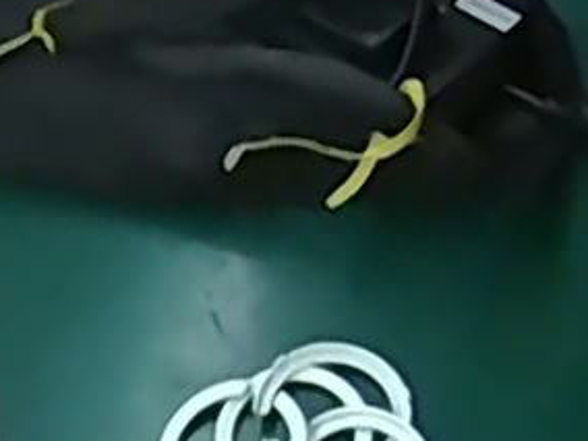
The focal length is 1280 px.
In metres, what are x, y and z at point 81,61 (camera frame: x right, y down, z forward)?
(-0.083, -0.062, 0.495)

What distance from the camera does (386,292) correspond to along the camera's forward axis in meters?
0.457

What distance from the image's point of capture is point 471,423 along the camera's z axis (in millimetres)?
429

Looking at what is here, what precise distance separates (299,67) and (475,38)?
0.253 ft

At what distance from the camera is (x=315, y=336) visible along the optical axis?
0.452m

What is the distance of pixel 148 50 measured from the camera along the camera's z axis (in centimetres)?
49.2

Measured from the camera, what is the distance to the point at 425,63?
0.486m

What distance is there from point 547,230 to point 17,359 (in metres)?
0.213

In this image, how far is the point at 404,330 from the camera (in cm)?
44.8

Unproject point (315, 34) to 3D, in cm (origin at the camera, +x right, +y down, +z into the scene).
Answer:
(0.8, -7.2, 49.0)

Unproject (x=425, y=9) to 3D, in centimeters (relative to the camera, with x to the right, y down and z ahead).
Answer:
(5.0, -8.1, 49.0)

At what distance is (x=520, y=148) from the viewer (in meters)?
0.483

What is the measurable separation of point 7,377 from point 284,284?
12.2cm

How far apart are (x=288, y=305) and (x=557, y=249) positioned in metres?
0.099

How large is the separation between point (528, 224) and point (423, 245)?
3.9cm

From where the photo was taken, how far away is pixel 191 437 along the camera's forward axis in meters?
0.437

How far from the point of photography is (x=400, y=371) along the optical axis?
1.426ft

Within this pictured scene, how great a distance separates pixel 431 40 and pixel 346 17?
0.034m
